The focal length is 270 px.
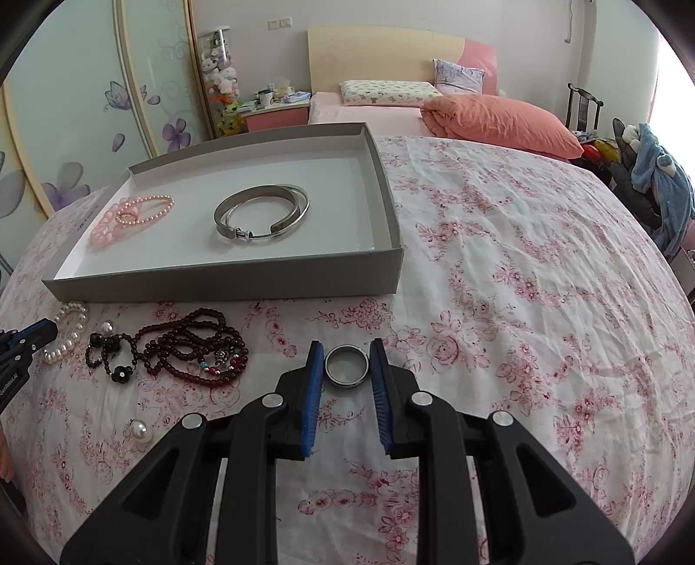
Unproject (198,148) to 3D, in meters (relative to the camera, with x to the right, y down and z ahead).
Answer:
(-0.184, -0.165, 0.264)

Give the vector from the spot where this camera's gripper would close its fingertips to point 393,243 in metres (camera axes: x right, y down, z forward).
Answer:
(0.023, -0.057, 0.011)

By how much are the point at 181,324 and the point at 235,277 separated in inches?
2.01

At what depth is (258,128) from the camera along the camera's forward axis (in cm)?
161.2

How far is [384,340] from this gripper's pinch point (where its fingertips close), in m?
0.020

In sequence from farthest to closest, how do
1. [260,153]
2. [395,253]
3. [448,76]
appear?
1. [448,76]
2. [260,153]
3. [395,253]

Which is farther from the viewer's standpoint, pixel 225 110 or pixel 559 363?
pixel 225 110

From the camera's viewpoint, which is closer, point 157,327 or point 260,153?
point 157,327

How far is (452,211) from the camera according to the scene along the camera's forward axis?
0.665ft

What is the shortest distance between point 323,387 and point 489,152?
352mm

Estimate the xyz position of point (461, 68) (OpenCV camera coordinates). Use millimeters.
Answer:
(857, -1605, 1399)

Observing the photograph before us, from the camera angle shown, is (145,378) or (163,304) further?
(163,304)

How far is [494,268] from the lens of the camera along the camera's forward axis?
0.163 m

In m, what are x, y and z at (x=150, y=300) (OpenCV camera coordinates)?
(-0.137, 0.013, 0.150)

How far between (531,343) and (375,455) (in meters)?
0.106

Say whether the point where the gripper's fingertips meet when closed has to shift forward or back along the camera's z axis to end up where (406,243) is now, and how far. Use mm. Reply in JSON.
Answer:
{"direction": "forward", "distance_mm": 51}

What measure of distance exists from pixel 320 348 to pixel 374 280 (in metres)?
0.048

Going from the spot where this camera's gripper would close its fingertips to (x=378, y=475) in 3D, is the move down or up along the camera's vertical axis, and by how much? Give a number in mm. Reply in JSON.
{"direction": "down", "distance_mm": 46}

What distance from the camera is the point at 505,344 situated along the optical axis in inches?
5.04

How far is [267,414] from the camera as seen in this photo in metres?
0.067

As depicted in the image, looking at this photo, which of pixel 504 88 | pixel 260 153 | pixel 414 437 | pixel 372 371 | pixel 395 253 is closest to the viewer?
pixel 414 437

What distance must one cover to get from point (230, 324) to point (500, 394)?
0.498 ft

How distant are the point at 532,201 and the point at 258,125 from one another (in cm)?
189.9

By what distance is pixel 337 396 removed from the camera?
11.7 centimetres

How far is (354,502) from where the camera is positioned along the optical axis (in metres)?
0.085

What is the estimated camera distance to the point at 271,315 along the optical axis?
0.481ft

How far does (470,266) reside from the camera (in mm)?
165
